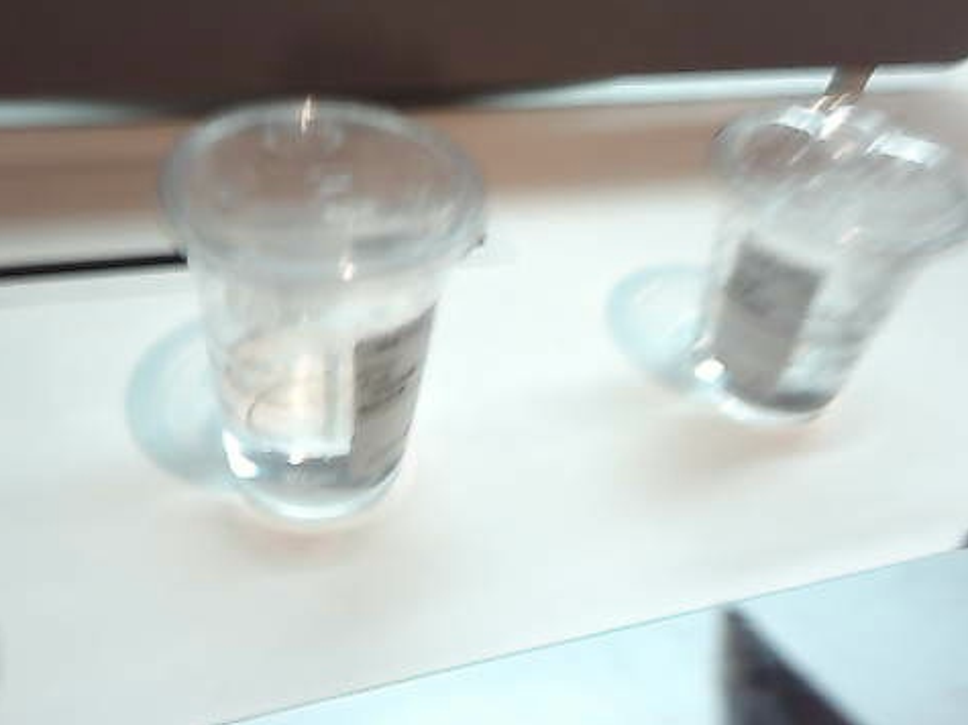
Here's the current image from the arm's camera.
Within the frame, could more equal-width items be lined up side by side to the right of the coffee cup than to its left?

yes

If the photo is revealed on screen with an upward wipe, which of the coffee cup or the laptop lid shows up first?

the laptop lid

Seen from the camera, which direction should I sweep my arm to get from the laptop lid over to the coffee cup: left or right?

left

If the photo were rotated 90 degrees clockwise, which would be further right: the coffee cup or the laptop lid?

the coffee cup

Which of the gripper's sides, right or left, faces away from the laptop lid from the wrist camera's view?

left

